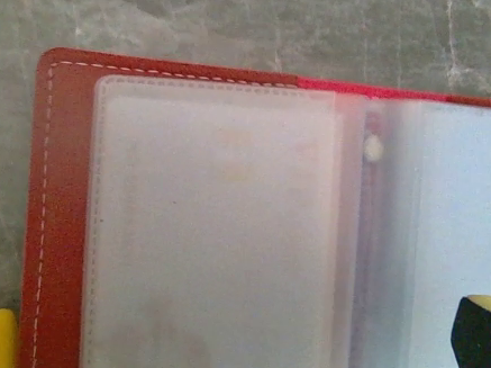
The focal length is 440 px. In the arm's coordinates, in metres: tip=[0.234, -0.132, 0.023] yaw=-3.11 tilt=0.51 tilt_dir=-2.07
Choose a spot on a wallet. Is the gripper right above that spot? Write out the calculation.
Wallet: pixel (258, 245)
Where the gripper would land: (224, 305)
Error right in the picture ≈ 0.008 m
Error up in the picture ≈ 0.014 m
Picture right, in the arm's axes = (cos(yaw), sin(yaw)) = (cos(-3.11), sin(-3.11)) = (-1.000, -0.032)
Picture up, in the arm's axes = (-sin(yaw), cos(yaw)) = (0.032, -1.000)
Move = error right × picture right + error up × picture up = 0.008 × (-1.000, -0.032) + 0.014 × (0.032, -1.000) = (-0.008, -0.014) m
New position = tip + move = (0.234, -0.132) + (-0.008, -0.014) = (0.226, -0.146) m
Distance to move = √((-0.008)² + (-0.014)²) = 0.016 m
Lined up (within 0.02 m)? 0.016 < 0.02, so yes
